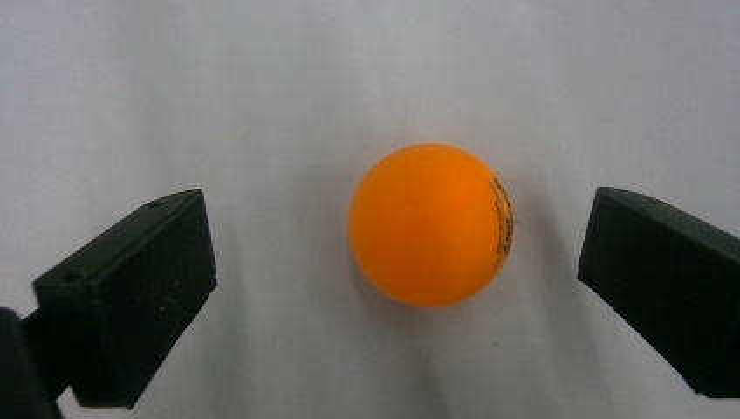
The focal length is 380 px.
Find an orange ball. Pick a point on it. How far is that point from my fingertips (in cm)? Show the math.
Where the fingertips would meet: at (399, 231), depth ≈ 11.2 cm
Orange ball: at (430, 212), depth ≈ 8.1 cm
Forward = object depth - fingertip depth = 8.1 - 11.2 = -3.1 cm
Right of the fingertips ≈ 0.4 cm
Down from the fingertips ≈ -0.6 cm
Straight-line distance = sqrt(forward^2 + right^2 + down^2) = sqrt((-3.1)^2 + 0.4^2 + (-0.6)^2) = 3.2 cm
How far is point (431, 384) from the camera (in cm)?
11.3
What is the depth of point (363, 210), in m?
0.089
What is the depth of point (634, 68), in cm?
11.4
